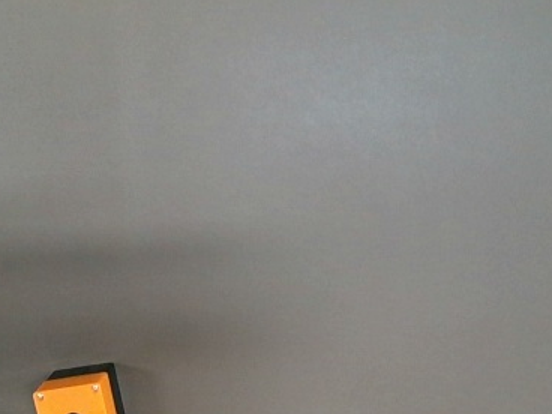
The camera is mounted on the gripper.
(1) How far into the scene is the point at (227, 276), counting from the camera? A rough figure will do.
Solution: Close to 63cm.
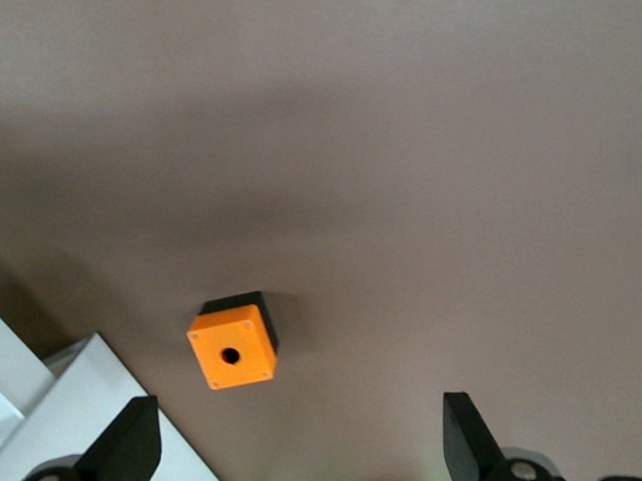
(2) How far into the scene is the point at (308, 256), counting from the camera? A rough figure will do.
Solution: Close to 54cm.
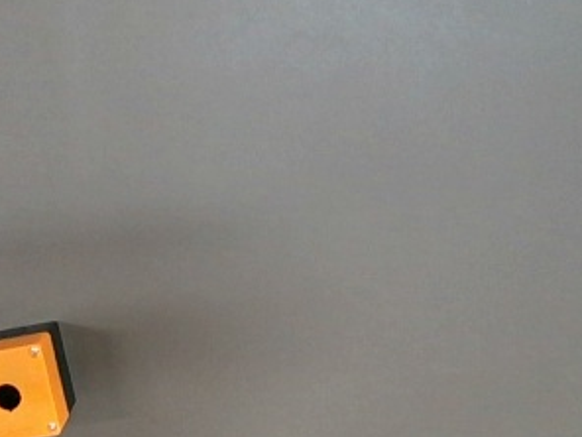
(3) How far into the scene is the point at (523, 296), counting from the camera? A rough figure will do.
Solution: Close to 68cm.
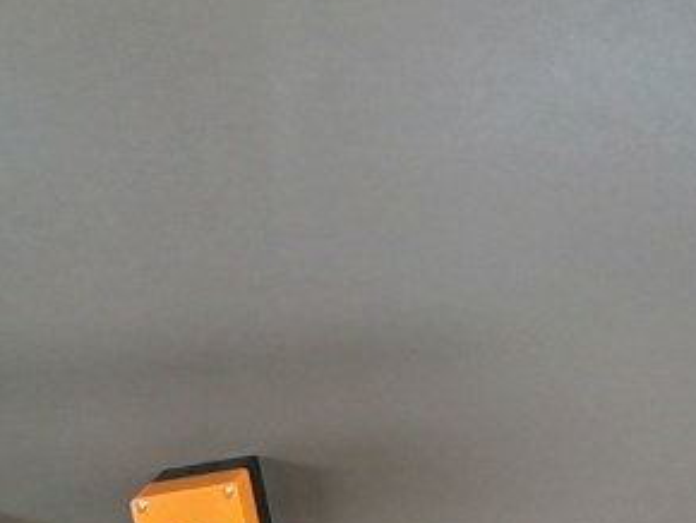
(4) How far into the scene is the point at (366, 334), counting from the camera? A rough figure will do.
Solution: Close to 65cm.
